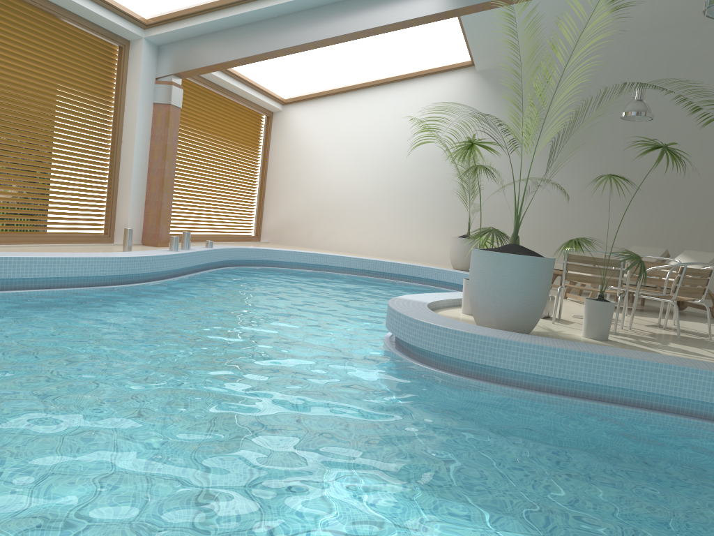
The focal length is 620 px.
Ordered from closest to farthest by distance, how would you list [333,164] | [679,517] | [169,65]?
[679,517] < [169,65] < [333,164]

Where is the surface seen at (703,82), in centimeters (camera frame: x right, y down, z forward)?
(668, -358, 1191)

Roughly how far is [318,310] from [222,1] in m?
4.77

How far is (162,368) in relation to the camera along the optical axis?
3756 millimetres

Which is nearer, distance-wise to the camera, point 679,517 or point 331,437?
point 679,517

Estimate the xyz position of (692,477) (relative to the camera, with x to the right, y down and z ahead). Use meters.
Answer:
(1.59, 0.99, 2.93)

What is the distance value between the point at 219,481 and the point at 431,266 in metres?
8.97

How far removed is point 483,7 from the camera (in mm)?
8292

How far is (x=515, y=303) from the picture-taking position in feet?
15.4

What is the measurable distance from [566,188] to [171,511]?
1194 cm

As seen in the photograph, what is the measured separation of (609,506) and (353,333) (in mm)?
3305

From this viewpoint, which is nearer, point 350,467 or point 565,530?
point 565,530

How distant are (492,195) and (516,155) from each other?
3.10 ft

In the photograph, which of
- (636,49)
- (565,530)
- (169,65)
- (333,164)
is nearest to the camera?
(565,530)

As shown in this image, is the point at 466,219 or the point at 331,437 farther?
the point at 466,219

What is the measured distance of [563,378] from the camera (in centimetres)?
422

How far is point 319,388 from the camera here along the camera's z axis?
12.2 ft

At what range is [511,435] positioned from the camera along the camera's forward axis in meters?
3.24

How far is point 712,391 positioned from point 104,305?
488 centimetres

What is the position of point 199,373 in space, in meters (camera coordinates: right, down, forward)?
(-0.96, 0.64, 3.76)

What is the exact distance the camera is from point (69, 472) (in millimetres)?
2251

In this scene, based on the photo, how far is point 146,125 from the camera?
941 cm

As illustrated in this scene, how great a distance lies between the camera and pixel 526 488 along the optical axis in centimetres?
258
